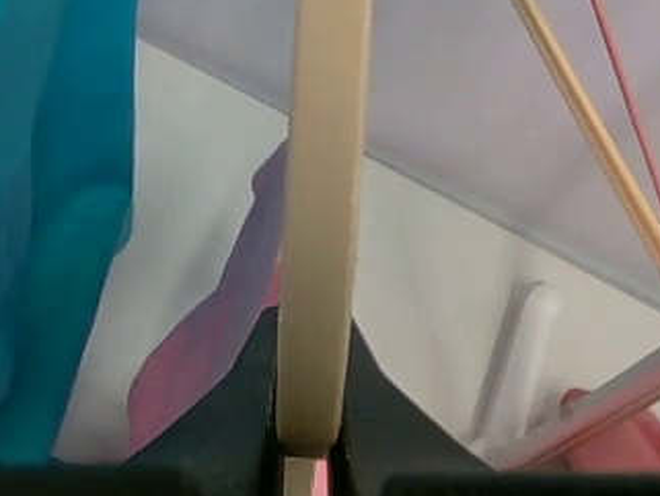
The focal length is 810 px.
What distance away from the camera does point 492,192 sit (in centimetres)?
73.7

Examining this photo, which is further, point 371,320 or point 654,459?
point 371,320

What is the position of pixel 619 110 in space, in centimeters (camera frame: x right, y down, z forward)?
(22.5, -10.8, 62.6)

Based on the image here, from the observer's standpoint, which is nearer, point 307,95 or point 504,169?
point 307,95

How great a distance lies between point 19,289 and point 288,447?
0.376m

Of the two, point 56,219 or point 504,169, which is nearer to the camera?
point 56,219

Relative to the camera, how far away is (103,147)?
452mm

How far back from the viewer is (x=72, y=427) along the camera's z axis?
518 millimetres

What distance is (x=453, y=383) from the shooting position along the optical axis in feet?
2.109

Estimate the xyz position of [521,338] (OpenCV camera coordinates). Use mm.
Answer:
(158, 74, 672)

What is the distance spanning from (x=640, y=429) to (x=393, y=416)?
19.96 inches

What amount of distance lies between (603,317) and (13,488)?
0.750 m

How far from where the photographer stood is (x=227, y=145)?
2.269ft

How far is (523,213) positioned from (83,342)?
1.402 ft

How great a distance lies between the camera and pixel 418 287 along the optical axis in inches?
26.83

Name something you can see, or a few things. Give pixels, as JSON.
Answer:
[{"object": "teal garment", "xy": [25, 143]}, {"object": "cream hanger", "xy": [330, 81]}]

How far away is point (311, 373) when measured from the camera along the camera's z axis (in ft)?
0.285

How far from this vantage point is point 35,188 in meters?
0.428
